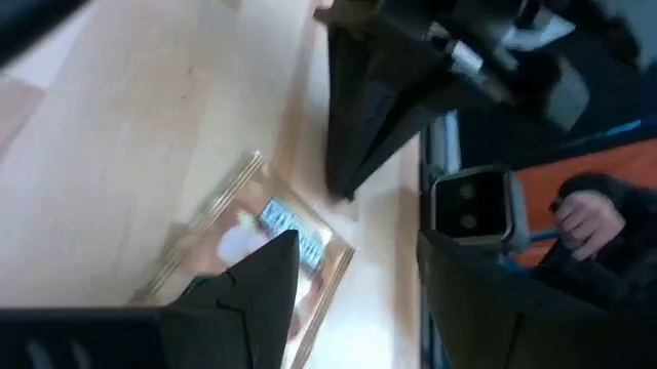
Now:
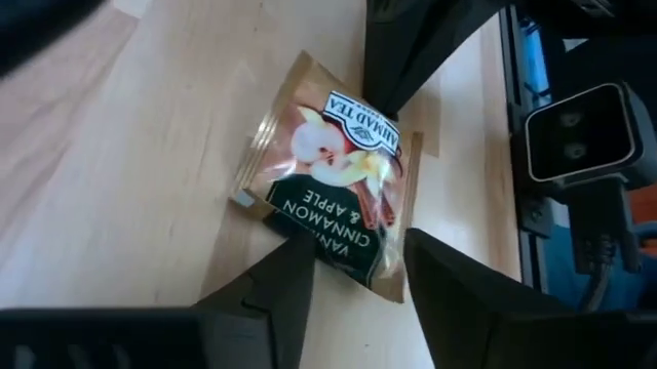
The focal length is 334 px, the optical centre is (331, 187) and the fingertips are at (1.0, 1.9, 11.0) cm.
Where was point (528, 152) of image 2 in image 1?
[433, 214]
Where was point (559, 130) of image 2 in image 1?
[458, 202]
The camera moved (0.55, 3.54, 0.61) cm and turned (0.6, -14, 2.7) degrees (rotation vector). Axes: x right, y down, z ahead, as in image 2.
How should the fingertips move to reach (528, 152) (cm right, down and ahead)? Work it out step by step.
In image 1: (433, 214)
Lens distortion: small
With the camera's turn undone = (433, 214) rotated by (-0.6, 14, -2.7) degrees = (533, 213)
Disparity in y = 213 - 152 = 61 px
Pixels from centre = 213 - 187 = 26 px
Depth = (focal length × move down - pixels from centre × move ahead) / disparity = (334 × 3.54 - 26 × 0.61) / 61 = (1182.36 - 15.86) / 61 = 1166.5 / 61 = 19.1 cm
Right of the camera = (x - centre x) × depth / focal length = (528 - 331) × 19.1 / 334 = 11.3 cm
Down from the camera = (y - centre y) × depth / focal length = (152 - 187) × 19.1 / 334 = -2.0 cm
Offset = (right, down, depth) - fingertips = (11.3, -2.0, 19.1) - (1.0, 1.9, 11.0) = (10.3, -3.9, 8.1) cm
Would closing now pinch that exact spot? no
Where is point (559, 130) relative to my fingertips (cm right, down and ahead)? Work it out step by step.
In image 1: (458, 202)
Lens distortion: small
With the camera's turn undone = (458, 202) rotated by (-0.6, 14, -2.7) degrees = (564, 199)
Disparity in y = 199 - 130 = 69 px
Pixels from centre = 199 - 187 = 12 px
Depth = (focal length × move down - pixels from centre × move ahead) / disparity = (334 × 3.54 - 12 × 0.61) / 69 = (1182.36 - 7.32) / 69 = 1175.04 / 69 = 17.0 cm
Right of the camera ≈ 11.8 cm
Down from the camera ≈ -2.9 cm
Offset = (right, down, depth) - fingertips = (11.8, -2.9, 17.0) - (1.0, 1.9, 11.0) = (10.8, -4.8, 6.0) cm
Would closing now pinch that exact spot? no
